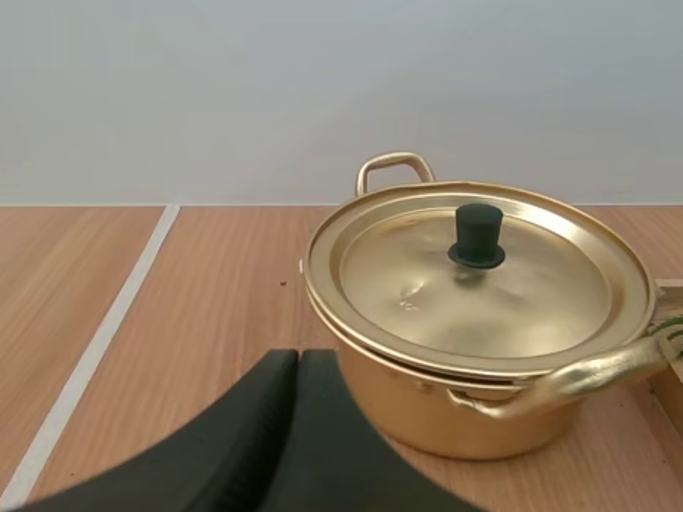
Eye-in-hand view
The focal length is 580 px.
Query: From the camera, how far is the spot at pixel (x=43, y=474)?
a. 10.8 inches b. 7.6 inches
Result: a.
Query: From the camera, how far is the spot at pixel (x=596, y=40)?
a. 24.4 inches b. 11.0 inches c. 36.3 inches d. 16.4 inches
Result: d.
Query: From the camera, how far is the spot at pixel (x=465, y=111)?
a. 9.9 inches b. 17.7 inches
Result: b.
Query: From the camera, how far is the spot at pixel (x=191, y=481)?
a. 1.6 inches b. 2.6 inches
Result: b.
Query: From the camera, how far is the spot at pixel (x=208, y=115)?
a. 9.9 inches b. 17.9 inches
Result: b.
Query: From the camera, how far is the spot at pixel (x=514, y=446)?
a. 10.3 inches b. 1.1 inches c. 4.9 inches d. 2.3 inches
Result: a.
